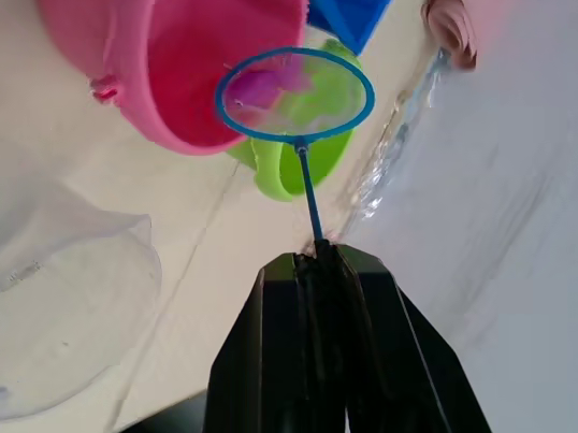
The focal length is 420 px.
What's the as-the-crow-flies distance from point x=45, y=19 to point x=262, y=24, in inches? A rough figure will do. 4 in
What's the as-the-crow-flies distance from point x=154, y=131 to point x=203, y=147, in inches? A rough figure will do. 1 in
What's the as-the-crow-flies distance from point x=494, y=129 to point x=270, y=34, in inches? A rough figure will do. 22 in
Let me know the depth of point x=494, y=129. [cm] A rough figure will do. 68 cm
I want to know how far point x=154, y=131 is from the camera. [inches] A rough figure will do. 7 in
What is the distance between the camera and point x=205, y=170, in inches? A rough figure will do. 14 in
